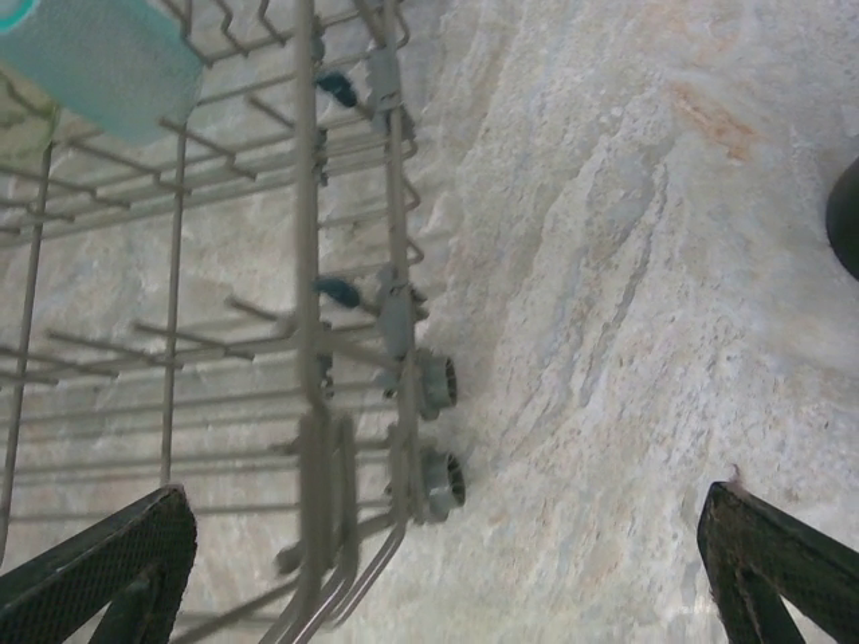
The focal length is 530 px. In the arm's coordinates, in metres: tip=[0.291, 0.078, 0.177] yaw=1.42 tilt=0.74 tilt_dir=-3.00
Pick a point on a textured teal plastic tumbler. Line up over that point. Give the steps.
Textured teal plastic tumbler: pixel (112, 59)
Spot straight below the gripper: (535, 476)
Error right in the picture: about -0.188 m
Error up in the picture: about 0.201 m
Picture right, in the arm's axes = (cos(yaw), sin(yaw)) = (cos(1.42), sin(1.42)) = (0.150, 0.989)
Picture up, in the arm's axes = (-sin(yaw), cos(yaw)) = (-0.989, 0.150)
Move = error right * picture right + error up * picture up = -0.188 * (0.150, 0.989) + 0.201 * (-0.989, 0.150) = (-0.227, -0.156) m
New position = tip + move = (0.291, 0.078) + (-0.227, -0.156) = (0.064, -0.078) m
Length of the move = sqrt((-0.227)^2 + (-0.156)^2) = 0.275 m
Lined up before the move (within 0.02 m)? 0.275 >= 0.02, so no
